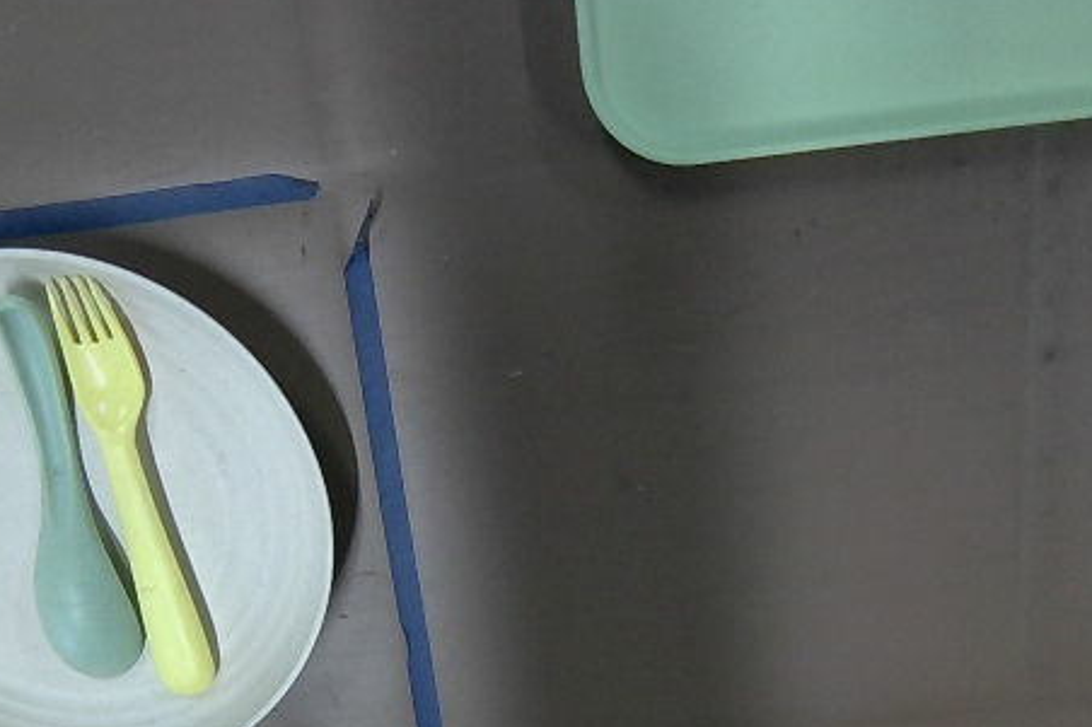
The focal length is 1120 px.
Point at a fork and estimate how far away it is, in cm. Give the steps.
Position in the image: (102, 363)
Endpoints: (76, 277), (200, 689)
Apparent size = √((200 − 76)² + (689 − 277)²) = 430 px
Real size ≈ 15.5 cm
Distance from the camera = focal length × real size / apparent size = 1120 × 15.5 / 430 = 40.4 cm
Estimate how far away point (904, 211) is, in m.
0.385
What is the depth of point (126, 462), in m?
0.397
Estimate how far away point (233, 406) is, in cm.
39.4
